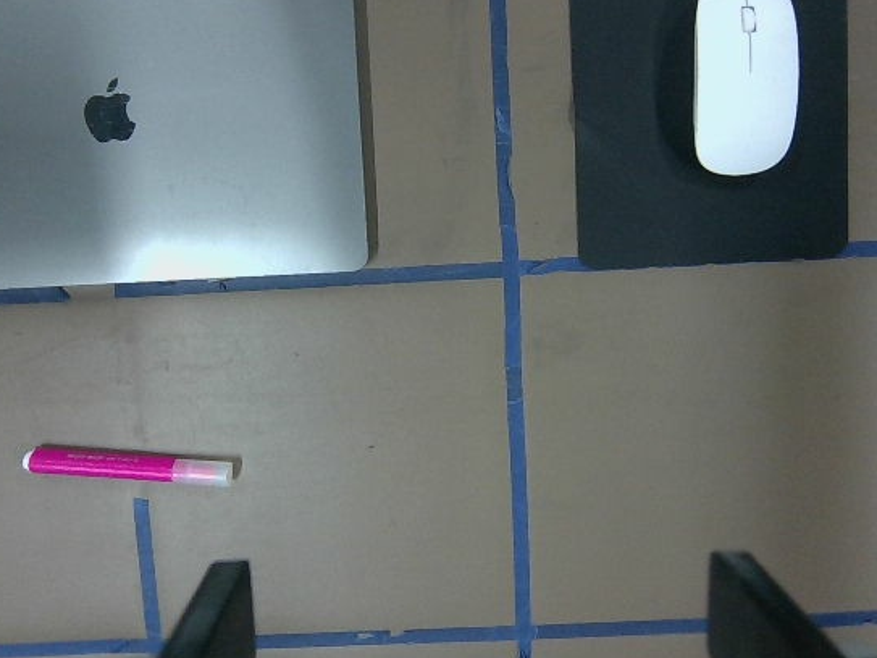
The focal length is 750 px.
Query: How do I reposition the tool tip sideways and up or down so it's aimed at the mouse at (746, 76)?
Result: right: 0.174 m / up: 0.156 m
Query: Question for the scene: gripper goes 0.6 m ahead in its facing direction — is the pen at (130, 466) still beyond it?
Result: no
Query: how far ahead of the gripper tips is the mouse at (746, 76) along its axis
Result: around 0.289 m
Query: Compute the lateral displacement of the notebook at (126, 94) from the center of the fingertips.
Result: left: 0.190 m
Query: The pen at (130, 466) sideways from the fingers: how far?
Result: left: 0.199 m
Query: Tell me how far into the scene the notebook at (126, 94) sits, measured from the camera.
Result: around 0.455 m
